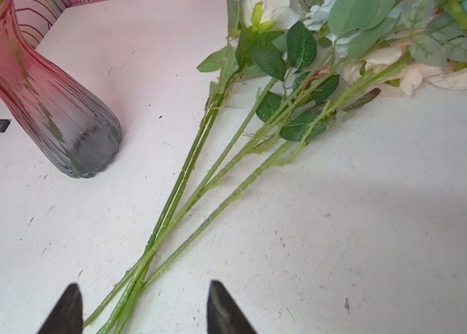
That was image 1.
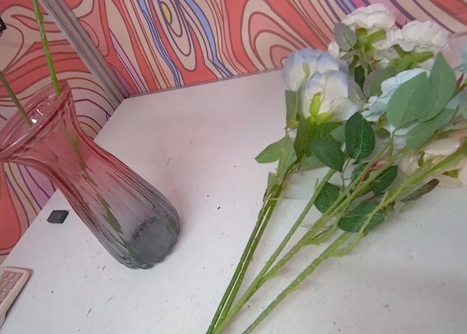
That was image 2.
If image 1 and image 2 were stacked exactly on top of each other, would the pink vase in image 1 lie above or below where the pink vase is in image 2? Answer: above
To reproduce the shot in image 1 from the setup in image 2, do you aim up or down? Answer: down
